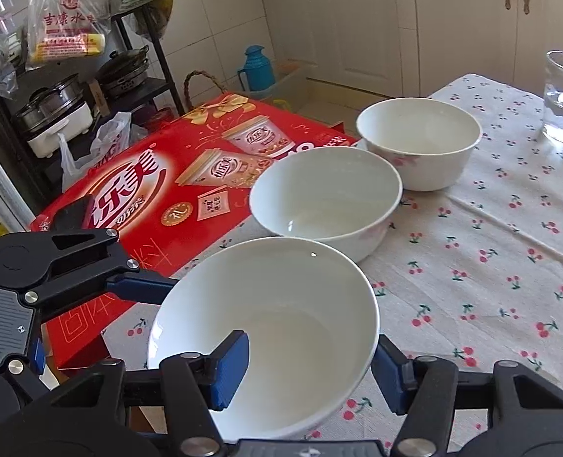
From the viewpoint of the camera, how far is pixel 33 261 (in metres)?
0.159

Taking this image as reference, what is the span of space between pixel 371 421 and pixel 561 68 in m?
0.378

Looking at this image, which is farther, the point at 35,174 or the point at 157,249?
the point at 35,174

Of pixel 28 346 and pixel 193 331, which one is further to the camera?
pixel 193 331

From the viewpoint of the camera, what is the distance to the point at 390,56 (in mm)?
1297

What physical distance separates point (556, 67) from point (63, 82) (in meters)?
1.257

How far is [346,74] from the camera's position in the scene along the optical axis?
154.6 cm

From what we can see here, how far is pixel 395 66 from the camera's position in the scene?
131.3 cm

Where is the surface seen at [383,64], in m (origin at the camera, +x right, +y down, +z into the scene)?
(0.402, -0.675, 1.353)

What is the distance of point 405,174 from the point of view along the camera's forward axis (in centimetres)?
28.6

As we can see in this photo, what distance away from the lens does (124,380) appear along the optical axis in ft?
0.275

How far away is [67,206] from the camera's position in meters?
0.483

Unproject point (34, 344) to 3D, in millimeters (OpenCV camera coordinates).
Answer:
(-109, 47, 128)

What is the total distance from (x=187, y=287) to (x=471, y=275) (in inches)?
7.73

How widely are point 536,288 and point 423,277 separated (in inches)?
3.45

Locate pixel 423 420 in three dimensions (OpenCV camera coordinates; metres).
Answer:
(0.028, 0.038, 0.062)

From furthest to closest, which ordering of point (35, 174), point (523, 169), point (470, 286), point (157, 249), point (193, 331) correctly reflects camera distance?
point (35, 174) → point (157, 249) → point (523, 169) → point (470, 286) → point (193, 331)

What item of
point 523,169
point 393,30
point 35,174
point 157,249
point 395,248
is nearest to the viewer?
point 395,248

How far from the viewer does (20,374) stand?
11.4cm

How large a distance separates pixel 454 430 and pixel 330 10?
158.2cm

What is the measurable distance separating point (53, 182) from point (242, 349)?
1.277 metres

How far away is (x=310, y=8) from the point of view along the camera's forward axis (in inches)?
56.22

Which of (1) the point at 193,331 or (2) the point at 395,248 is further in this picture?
(2) the point at 395,248
